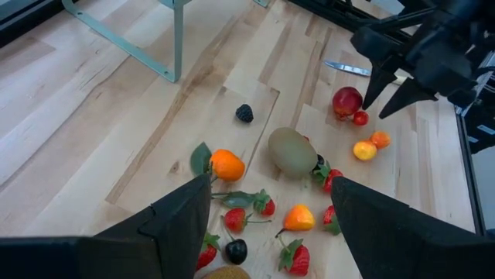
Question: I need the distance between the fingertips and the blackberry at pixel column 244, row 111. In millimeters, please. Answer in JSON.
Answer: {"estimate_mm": 256}

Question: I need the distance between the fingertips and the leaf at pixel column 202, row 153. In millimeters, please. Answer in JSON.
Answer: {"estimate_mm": 223}

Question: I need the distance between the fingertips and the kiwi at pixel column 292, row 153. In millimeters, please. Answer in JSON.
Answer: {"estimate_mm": 213}

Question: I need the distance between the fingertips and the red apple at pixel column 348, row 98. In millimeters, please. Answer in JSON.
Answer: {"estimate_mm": 341}

